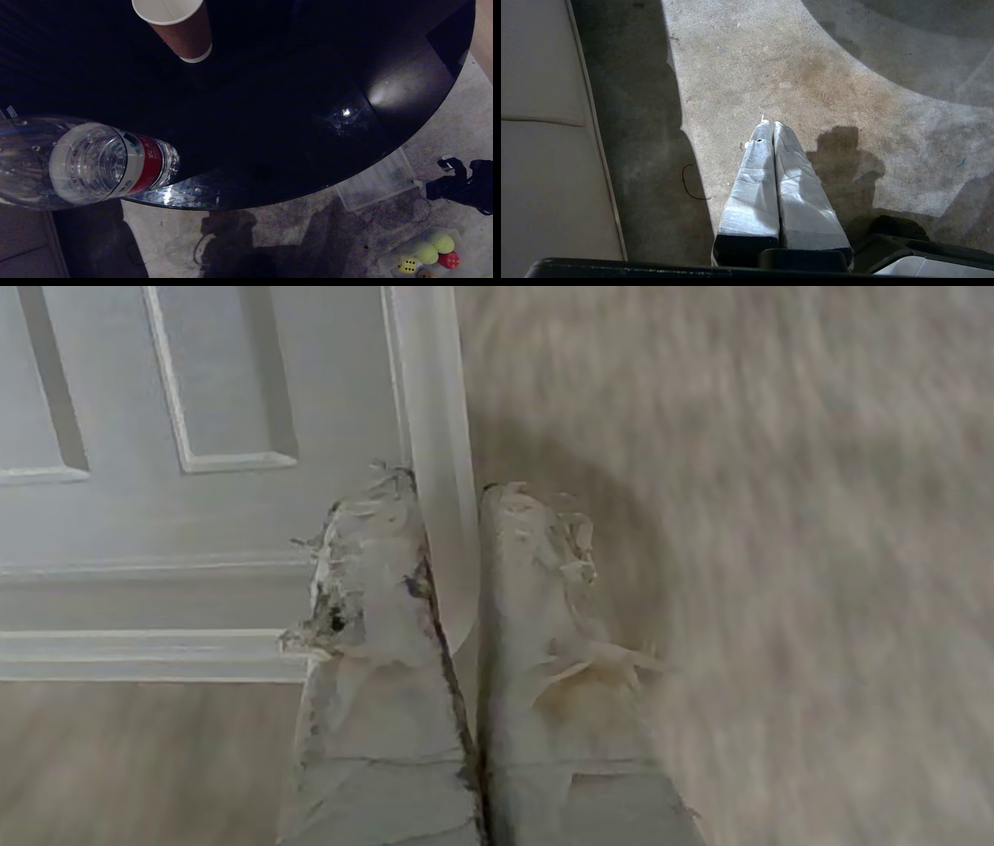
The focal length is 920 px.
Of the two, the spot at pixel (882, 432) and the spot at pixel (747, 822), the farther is the spot at pixel (747, 822).
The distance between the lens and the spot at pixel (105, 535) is 170 millimeters.
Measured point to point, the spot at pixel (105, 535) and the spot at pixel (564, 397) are 90 millimeters apart.
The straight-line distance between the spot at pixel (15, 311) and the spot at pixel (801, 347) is 133 millimeters.
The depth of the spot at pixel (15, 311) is 151 millimeters.
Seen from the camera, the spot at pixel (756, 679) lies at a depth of 184 millimeters.
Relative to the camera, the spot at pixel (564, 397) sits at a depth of 161 millimeters.
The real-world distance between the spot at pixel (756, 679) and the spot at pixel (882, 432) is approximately 52 millimeters.
